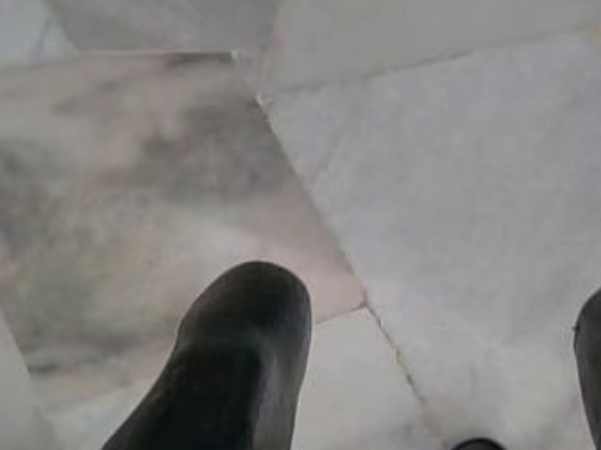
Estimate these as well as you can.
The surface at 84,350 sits 652 mm from the camera.
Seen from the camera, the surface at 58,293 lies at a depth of 668 mm.
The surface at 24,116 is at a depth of 714 mm.
